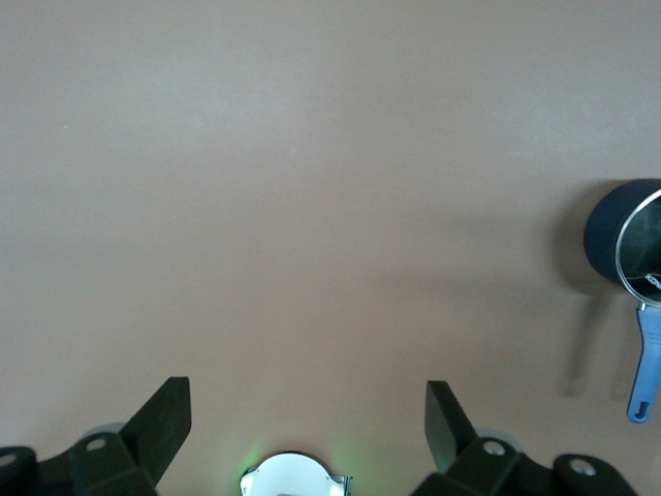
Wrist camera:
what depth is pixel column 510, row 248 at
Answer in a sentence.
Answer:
That's 610 mm.
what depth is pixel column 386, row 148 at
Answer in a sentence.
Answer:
That's 585 mm.
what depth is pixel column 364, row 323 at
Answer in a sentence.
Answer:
That's 653 mm.
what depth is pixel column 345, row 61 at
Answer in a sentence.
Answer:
That's 560 mm.
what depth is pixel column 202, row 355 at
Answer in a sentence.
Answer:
That's 685 mm.
